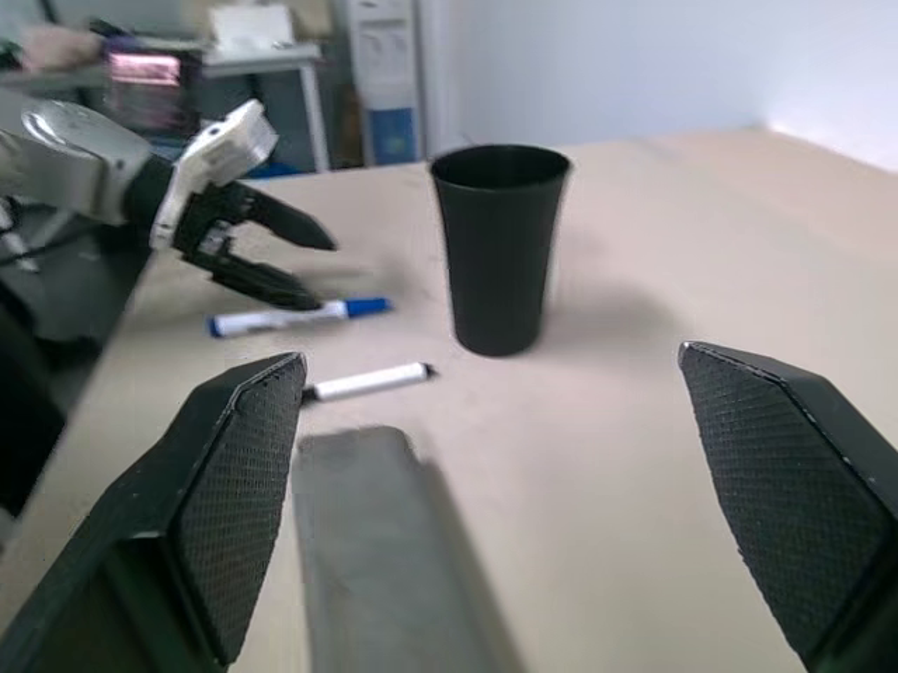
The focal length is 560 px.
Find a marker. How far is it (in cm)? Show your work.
Pixel: (263, 321)
Opposite edges: (209, 328), (391, 305)
Size in pixels = √((391 - 209)² + (328 - 305)²) = 183 px
Actual size ≈ 12.8 cm
Distance = focal length × actual size / size in pixels = 560 × 12.8 / 183 = 39.2 cm
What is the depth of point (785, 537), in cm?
7.2
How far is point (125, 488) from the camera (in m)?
0.061
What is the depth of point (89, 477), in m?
0.287
